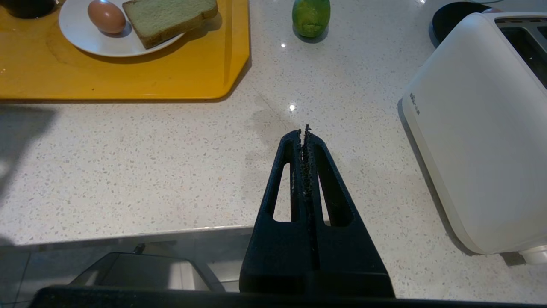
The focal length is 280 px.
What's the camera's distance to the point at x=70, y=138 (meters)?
around 0.340m

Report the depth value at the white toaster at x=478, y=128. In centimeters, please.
around 26.9cm

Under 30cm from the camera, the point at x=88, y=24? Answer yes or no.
no

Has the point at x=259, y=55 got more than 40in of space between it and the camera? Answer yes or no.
no

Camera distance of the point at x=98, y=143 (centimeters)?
around 33.9cm

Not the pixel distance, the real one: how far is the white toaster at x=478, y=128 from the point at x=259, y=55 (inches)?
around 12.2in

